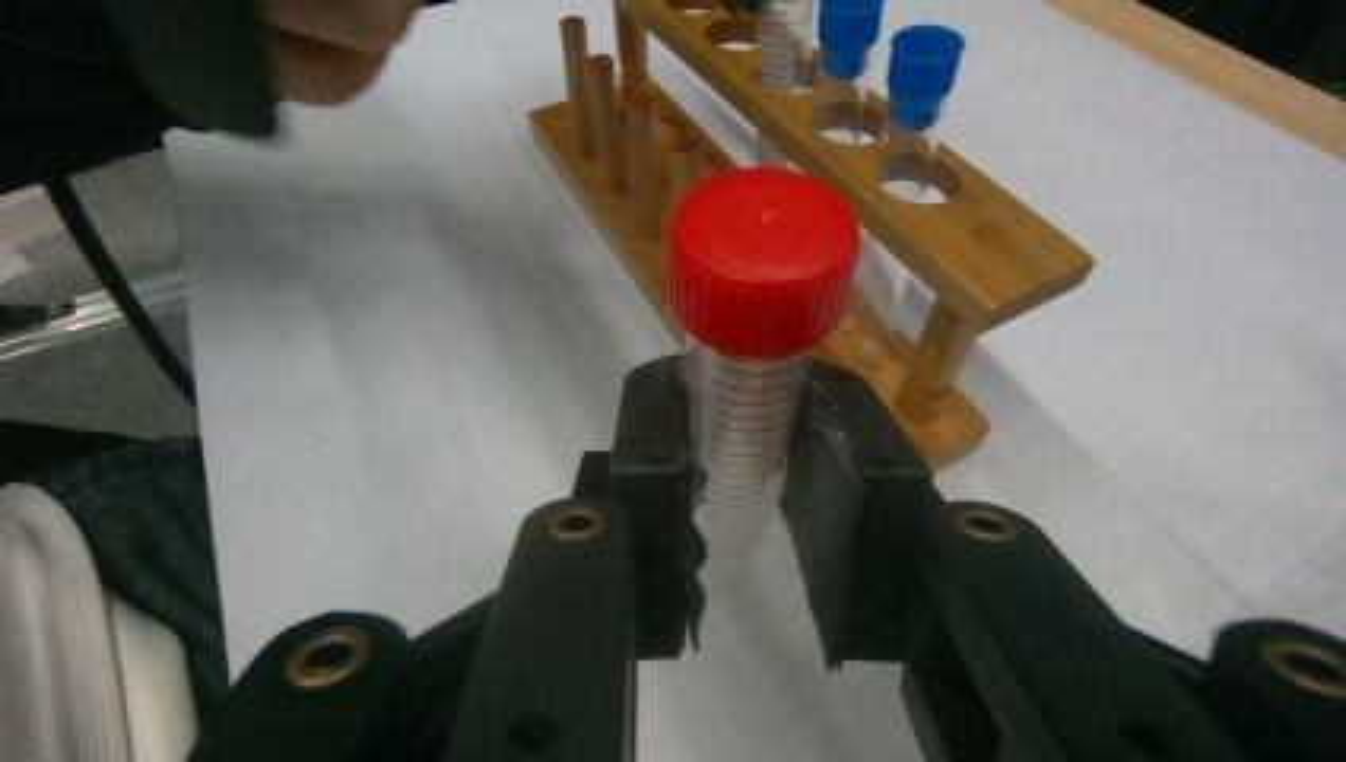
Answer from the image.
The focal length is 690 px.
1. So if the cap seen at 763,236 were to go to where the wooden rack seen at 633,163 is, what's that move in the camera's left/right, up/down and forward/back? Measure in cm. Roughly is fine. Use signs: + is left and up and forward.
[2, 7, 19]
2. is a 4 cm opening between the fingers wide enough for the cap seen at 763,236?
yes
